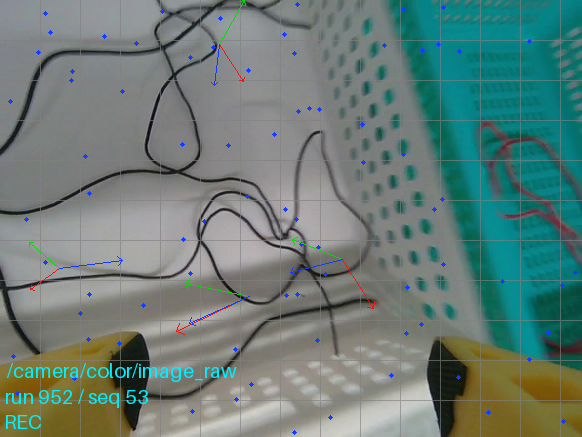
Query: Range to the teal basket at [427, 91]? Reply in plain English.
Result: Estimated at 16.8 centimetres.
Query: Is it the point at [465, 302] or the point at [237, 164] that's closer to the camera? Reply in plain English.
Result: The point at [465, 302], it seems.
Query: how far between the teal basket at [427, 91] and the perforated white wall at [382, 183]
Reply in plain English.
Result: Straight line: 6.1 centimetres.
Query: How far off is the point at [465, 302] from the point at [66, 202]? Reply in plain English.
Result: Estimated: 21.7 centimetres.
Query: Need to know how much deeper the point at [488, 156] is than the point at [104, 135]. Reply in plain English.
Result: Looks like 7.5 centimetres.
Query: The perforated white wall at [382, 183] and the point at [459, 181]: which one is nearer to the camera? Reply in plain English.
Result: the point at [459, 181]
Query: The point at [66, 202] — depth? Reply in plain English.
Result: It's 20.1 centimetres away.
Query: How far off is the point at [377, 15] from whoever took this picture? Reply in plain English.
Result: About 19.0 centimetres from the camera.
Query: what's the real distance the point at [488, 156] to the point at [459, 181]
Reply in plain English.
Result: Around 16.3 centimetres, point to point.
